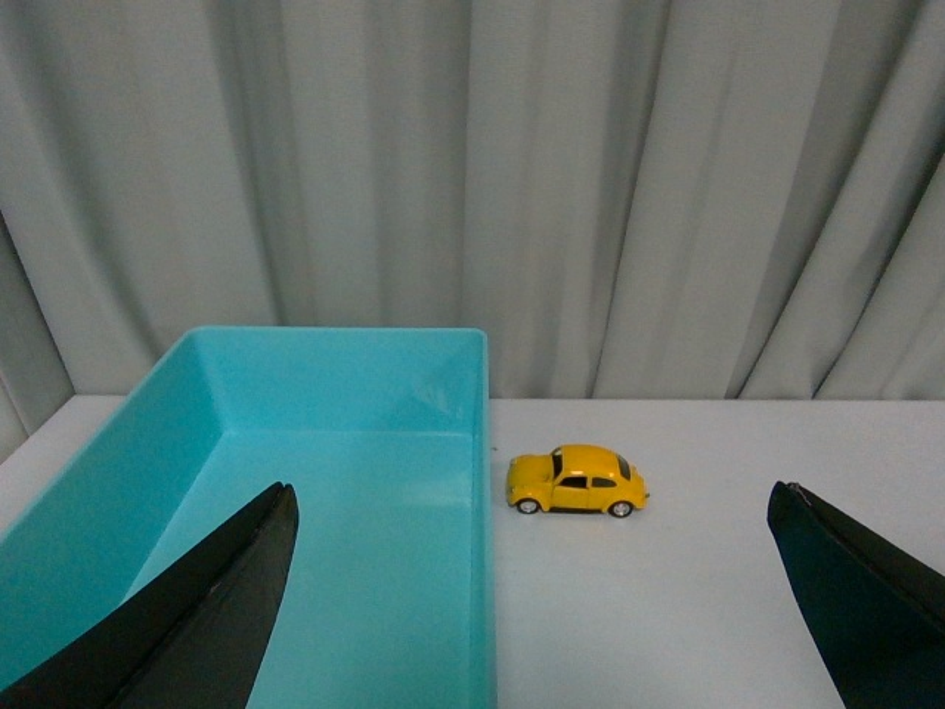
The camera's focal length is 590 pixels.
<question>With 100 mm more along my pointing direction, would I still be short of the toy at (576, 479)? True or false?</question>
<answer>true</answer>
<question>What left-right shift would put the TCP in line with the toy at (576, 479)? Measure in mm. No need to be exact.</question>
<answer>67 to the right</answer>
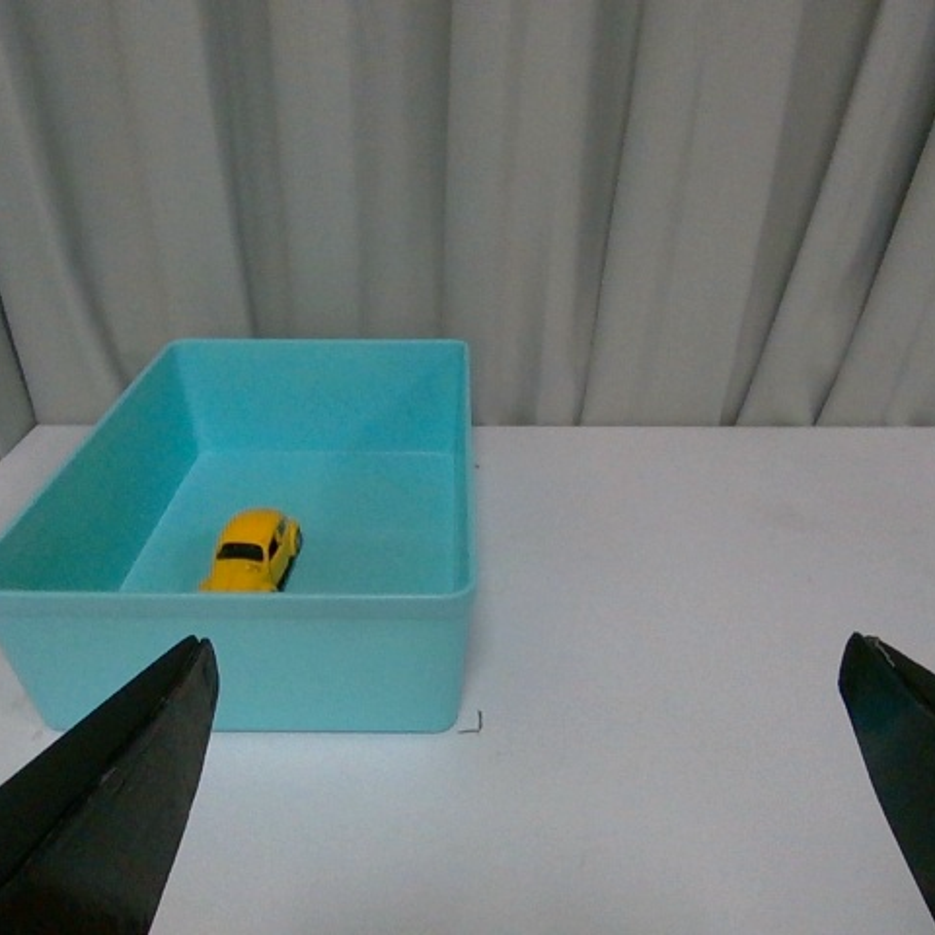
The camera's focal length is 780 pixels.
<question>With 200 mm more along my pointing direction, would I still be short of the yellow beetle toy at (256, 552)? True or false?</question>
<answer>true</answer>
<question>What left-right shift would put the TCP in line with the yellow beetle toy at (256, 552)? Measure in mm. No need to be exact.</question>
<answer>123 to the left</answer>
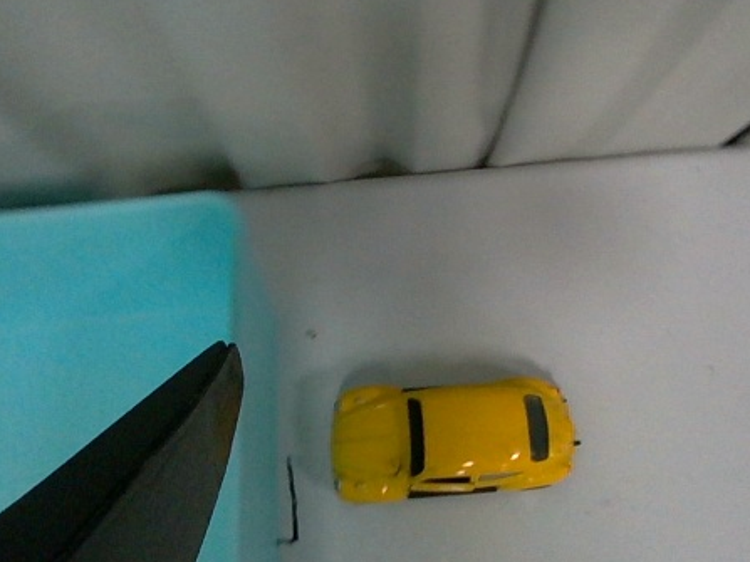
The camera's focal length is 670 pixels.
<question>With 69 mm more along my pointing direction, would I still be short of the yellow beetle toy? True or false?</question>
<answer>true</answer>
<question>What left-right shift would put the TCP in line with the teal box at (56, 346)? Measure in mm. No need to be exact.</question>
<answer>183 to the left</answer>
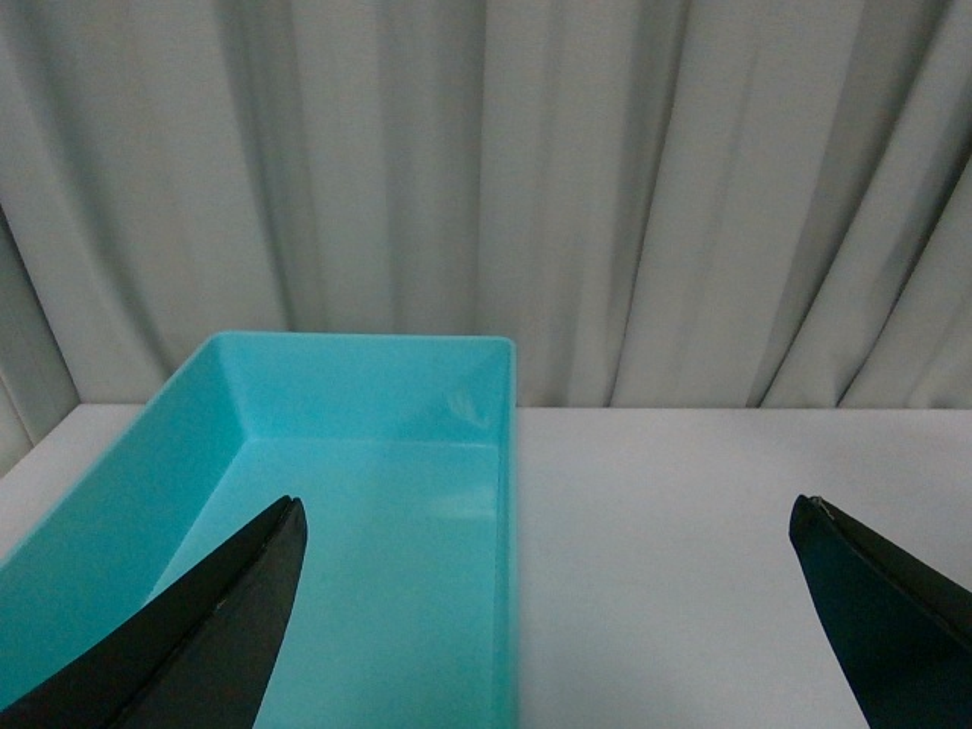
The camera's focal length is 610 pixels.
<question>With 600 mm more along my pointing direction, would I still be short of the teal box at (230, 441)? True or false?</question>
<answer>false</answer>
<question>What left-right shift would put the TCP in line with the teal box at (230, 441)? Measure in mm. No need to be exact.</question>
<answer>217 to the left</answer>
